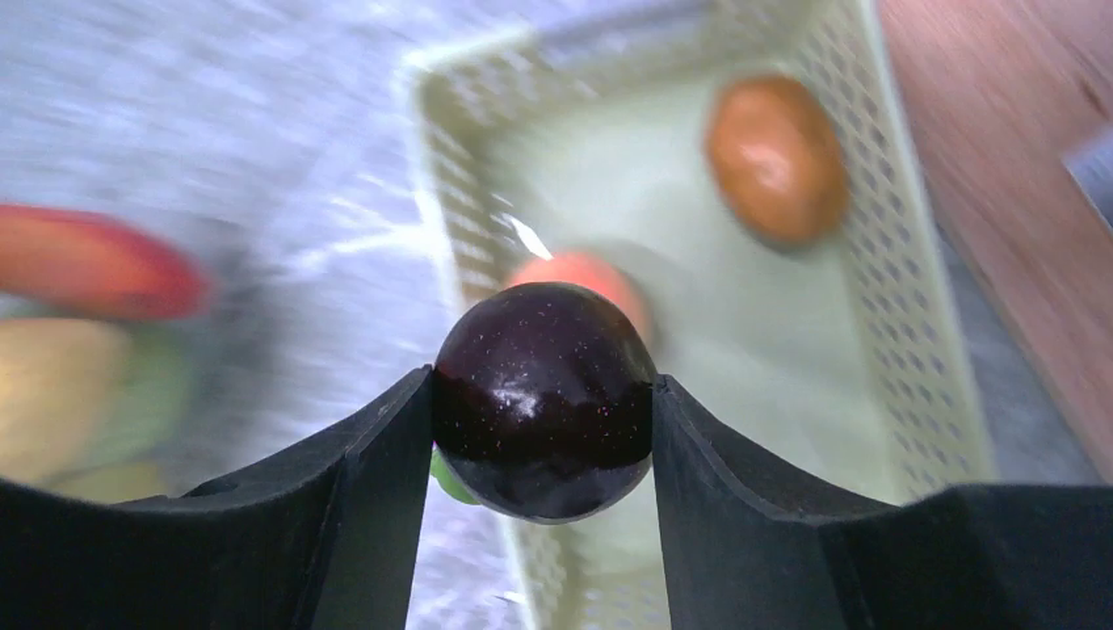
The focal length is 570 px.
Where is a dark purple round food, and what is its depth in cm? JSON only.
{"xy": [542, 370], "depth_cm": 12.6}
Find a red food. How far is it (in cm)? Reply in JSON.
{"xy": [83, 263], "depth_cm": 25.0}
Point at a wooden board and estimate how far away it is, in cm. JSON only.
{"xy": [1003, 62], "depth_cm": 30.4}
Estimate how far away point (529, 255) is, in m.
0.333
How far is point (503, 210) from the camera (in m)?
0.334
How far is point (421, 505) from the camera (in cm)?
12.6
